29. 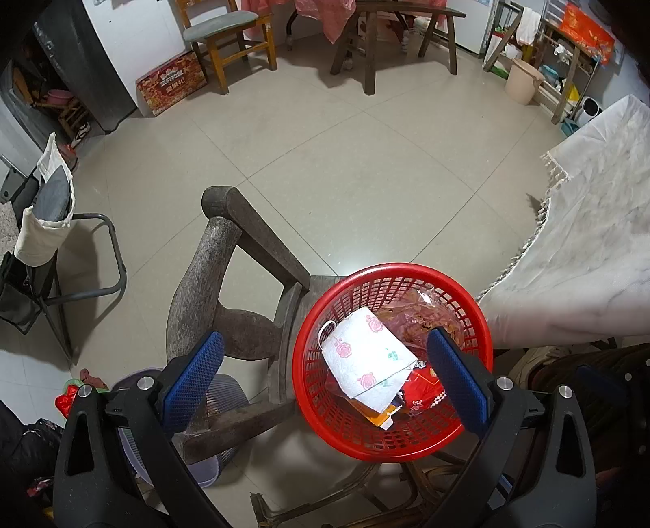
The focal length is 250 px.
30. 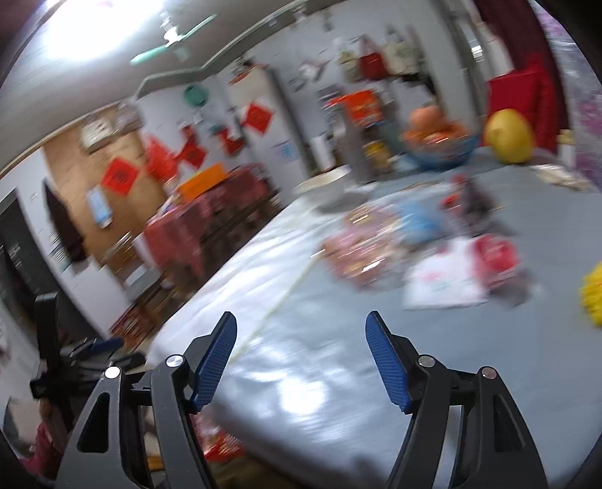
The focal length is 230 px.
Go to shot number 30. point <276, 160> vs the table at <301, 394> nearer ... table at <301, 394>
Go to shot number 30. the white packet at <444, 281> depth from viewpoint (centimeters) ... 19.6
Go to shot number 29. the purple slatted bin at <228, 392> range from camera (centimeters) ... 52.4
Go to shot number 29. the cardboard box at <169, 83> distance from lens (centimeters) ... 101.0
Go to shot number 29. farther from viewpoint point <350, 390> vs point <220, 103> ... point <220, 103>
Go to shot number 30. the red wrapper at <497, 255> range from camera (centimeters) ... 15.3
